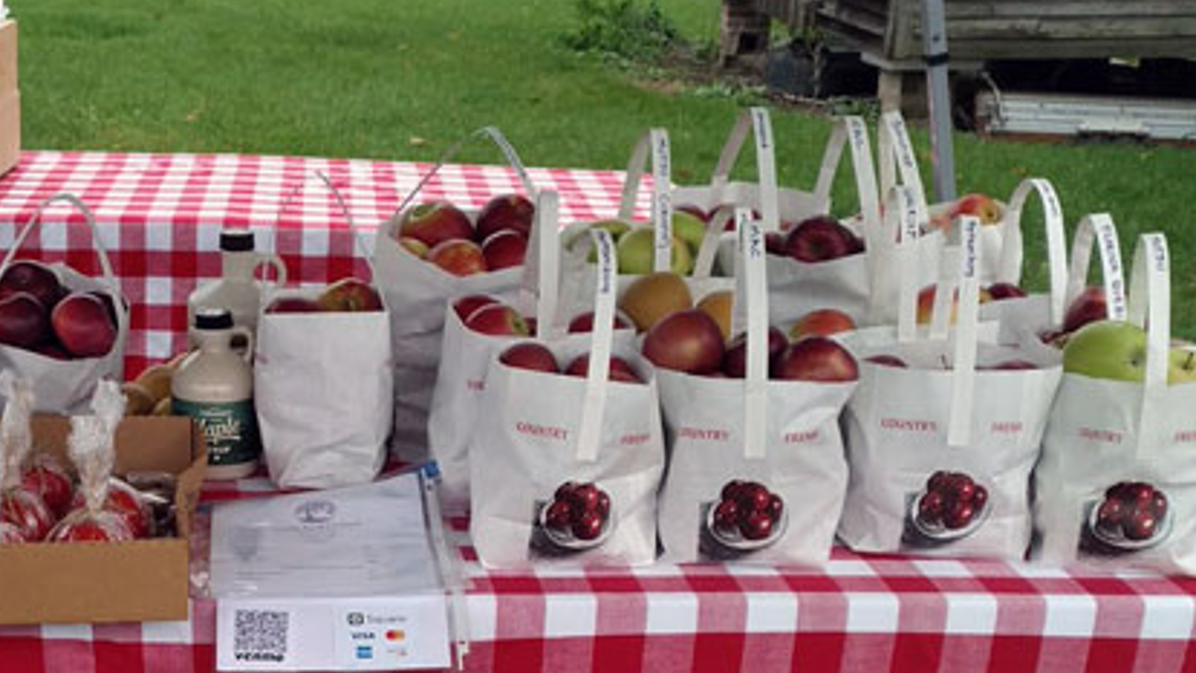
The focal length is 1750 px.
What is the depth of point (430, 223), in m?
3.24
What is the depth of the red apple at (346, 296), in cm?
283.6
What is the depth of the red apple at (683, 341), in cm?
250.8
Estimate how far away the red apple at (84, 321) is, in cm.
283.2
